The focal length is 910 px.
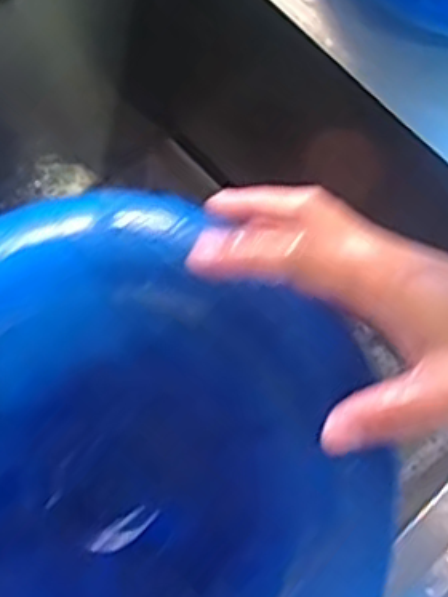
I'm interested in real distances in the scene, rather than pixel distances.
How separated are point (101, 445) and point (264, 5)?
1.152 ft

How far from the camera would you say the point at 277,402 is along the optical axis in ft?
1.300

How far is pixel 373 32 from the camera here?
59.5 centimetres

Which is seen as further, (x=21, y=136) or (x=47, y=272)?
(x=21, y=136)

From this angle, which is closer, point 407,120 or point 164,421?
point 164,421

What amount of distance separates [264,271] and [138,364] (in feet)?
0.227

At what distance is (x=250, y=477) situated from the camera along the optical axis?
396 millimetres

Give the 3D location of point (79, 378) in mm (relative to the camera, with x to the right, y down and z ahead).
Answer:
(-62, 33, 393)

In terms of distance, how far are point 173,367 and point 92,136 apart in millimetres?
627

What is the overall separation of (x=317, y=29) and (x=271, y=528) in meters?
0.346

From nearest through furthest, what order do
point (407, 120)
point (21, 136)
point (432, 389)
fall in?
point (432, 389), point (407, 120), point (21, 136)

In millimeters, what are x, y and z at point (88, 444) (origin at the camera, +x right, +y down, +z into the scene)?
(-57, 61, 394)

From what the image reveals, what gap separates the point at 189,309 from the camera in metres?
0.390

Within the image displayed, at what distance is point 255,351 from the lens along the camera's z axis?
393 millimetres

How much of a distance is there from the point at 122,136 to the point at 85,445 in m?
0.623

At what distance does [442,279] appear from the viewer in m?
0.381

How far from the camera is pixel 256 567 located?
395 millimetres

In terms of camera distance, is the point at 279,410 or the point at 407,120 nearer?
the point at 279,410

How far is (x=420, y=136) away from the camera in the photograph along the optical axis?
1.891ft

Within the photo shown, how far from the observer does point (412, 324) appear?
14.49 inches

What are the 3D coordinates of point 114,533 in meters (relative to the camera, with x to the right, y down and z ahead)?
(-0.046, 0.097, 0.393)

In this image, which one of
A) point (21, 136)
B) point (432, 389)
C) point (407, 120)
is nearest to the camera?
point (432, 389)
